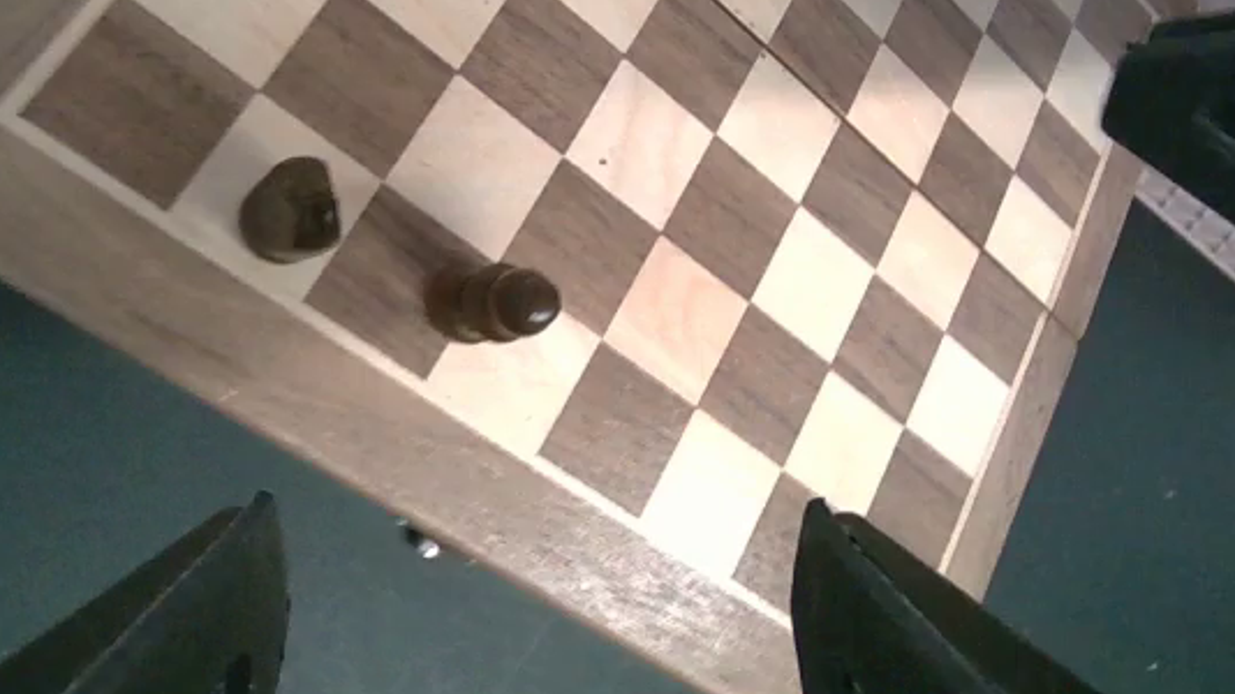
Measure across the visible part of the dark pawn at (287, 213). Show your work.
Actual size ≈ 1.5 cm
Edges: (274, 168), (300, 257)
Size in the image = √((300 − 274)² + (257 − 168)²) = 93 px
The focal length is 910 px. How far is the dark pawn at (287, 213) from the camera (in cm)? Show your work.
Depth = focal length × actual size / size in the image = 910 × 1.5 / 93 = 14.7 cm
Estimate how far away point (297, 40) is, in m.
0.18
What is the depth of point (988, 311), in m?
0.26
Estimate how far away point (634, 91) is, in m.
0.22
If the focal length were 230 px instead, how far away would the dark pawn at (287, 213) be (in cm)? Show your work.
Depth = focal length × actual size / size in the image = 230 × 1.5 / 93 = 3.7 cm
